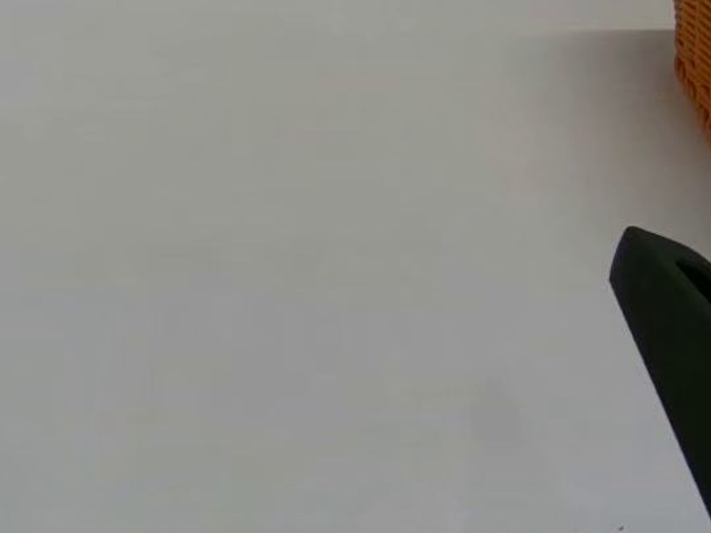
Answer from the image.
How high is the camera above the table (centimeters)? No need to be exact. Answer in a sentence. The camera is 28 centimetres above the table.
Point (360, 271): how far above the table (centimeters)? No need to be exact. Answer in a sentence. Point (360, 271) is 0 centimetres above the table.
